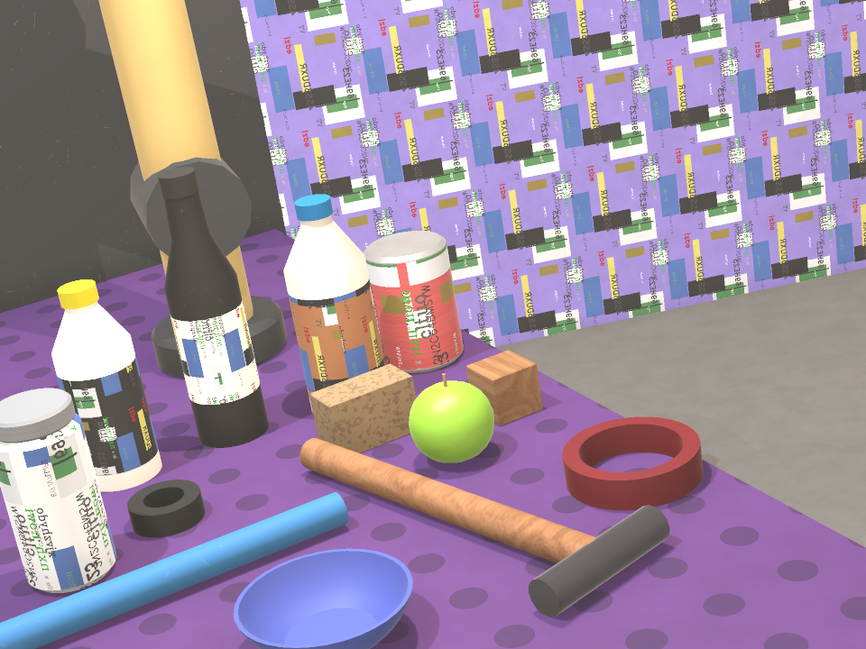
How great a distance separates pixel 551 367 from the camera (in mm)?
3720

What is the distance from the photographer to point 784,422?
3280 millimetres

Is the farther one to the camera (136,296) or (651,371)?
(651,371)

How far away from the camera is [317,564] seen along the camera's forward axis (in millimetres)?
1068

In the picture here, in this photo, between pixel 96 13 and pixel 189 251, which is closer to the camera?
pixel 189 251

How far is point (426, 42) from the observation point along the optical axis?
3.599 m

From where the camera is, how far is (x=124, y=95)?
141.4 cm

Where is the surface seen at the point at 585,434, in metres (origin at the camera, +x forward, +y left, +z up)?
(1.192, -0.114, -0.082)

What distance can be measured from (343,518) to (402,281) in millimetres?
283

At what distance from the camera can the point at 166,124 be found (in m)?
1.407

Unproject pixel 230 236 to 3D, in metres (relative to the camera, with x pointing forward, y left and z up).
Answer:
(1.439, 0.183, 0.079)

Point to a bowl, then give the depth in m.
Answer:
(325, 601), 1.060 m

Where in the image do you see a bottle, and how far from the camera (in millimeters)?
[105, 389], 1251 millimeters

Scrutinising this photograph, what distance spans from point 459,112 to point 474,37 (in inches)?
6.87

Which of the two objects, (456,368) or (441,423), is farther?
(456,368)

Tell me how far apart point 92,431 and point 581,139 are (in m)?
2.606

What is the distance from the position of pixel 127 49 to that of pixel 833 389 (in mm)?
2319

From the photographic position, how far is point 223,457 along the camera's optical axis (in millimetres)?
1310

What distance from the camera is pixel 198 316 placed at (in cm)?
128.3
